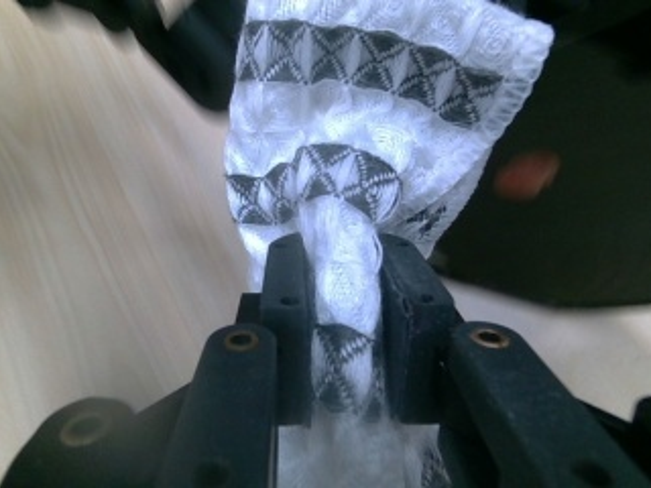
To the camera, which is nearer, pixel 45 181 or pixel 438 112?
pixel 438 112

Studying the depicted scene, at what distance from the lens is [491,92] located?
89mm

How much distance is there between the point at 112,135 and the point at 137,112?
0.066ft

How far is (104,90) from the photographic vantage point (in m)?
0.26

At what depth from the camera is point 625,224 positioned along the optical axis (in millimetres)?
159

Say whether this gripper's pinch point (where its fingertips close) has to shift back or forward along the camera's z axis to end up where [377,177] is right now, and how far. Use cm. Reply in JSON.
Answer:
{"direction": "back", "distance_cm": 1.9}

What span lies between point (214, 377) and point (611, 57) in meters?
0.12

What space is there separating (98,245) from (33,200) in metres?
0.05

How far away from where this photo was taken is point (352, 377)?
7.8cm

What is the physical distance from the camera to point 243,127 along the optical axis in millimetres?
104

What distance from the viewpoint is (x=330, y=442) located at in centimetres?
8.1

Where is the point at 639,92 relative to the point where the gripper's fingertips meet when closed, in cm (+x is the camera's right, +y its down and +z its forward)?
(8.0, -4.8, 0.8)

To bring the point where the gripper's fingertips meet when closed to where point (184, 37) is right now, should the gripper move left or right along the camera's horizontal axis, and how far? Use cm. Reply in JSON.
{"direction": "left", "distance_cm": 4.8}

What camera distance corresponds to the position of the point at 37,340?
20.0cm

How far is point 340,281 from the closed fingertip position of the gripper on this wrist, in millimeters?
30

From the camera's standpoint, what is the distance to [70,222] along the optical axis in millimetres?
225

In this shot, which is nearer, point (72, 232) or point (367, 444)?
point (367, 444)

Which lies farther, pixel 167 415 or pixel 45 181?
pixel 45 181

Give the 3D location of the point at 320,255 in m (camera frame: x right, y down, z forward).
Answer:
(-0.001, 0.002, 0.089)

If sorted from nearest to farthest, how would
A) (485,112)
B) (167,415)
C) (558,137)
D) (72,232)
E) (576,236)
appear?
1. (167,415)
2. (485,112)
3. (558,137)
4. (576,236)
5. (72,232)

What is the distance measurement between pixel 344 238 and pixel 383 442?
3.9 centimetres

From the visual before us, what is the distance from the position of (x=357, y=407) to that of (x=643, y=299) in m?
0.17

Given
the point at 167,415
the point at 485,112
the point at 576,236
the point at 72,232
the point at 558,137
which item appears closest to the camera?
the point at 167,415

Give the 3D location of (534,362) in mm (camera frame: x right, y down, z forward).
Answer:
(30, 17, 64)

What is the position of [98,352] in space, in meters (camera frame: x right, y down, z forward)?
(-0.106, 0.051, 0.200)

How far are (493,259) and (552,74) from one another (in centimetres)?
8.9

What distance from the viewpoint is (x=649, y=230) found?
0.522ft
